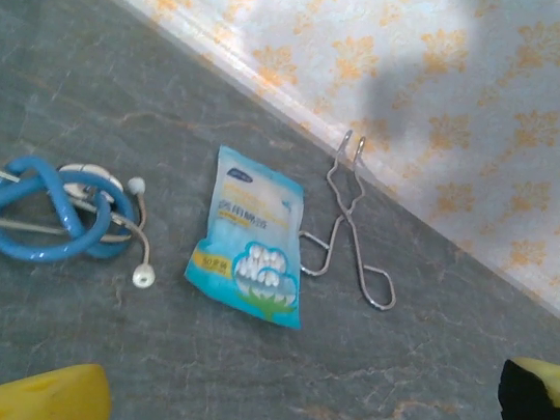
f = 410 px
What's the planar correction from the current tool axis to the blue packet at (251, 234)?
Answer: 4.2 cm left, 6.9 cm down
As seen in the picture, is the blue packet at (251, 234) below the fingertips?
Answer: no
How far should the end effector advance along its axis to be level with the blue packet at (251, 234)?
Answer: 21.4 cm
